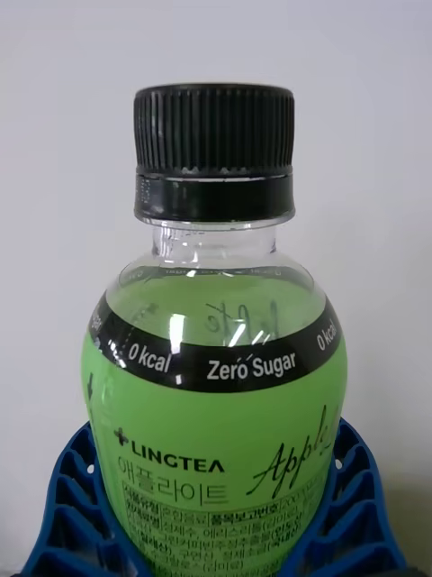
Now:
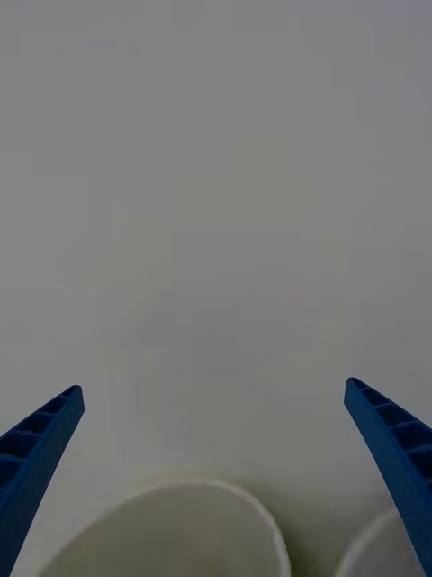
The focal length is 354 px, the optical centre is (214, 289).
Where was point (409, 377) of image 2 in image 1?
out of view
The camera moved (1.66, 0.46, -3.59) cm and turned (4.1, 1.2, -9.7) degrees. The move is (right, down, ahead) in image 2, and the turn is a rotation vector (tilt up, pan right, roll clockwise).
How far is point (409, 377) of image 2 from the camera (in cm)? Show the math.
In image 1: out of view, so can't triangulate
Estimated depth ≈ 24.5 cm
